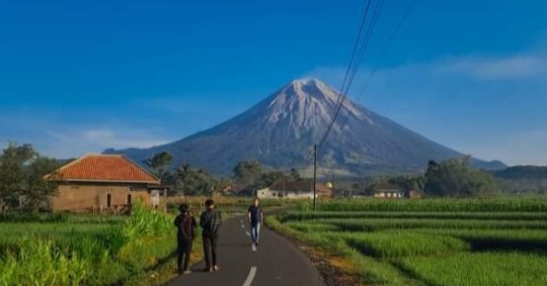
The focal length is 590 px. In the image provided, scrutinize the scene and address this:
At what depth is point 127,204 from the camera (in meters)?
51.0

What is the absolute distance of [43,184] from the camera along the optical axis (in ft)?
149

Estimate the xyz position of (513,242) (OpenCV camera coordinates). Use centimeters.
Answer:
(988, 410, 2406)

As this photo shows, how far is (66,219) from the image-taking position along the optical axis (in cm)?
3625

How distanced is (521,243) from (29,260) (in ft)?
64.9

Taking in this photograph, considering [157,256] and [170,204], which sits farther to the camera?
[170,204]

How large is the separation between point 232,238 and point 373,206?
120ft

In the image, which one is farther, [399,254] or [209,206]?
[399,254]

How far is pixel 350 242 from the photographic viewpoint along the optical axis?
23.3 m

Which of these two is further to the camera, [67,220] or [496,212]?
[496,212]

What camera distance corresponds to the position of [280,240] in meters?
23.9

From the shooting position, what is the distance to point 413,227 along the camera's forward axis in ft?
110

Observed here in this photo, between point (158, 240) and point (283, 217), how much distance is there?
2905 cm

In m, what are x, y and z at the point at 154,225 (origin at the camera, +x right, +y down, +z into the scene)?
(-3.99, 2.75, 19.97)

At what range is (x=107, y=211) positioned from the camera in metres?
48.5

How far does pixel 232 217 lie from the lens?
165 ft

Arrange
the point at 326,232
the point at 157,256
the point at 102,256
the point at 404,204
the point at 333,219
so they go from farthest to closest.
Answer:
the point at 404,204 → the point at 333,219 → the point at 326,232 → the point at 157,256 → the point at 102,256

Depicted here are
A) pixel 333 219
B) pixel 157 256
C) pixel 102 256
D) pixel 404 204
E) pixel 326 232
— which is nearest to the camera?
pixel 102 256

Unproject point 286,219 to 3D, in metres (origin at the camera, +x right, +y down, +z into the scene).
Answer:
(1.05, 5.97, 46.39)

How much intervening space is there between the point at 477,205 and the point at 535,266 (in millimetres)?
42407

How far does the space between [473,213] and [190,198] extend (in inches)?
1602

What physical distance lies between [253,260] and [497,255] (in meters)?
8.53

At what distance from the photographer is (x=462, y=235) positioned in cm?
2573
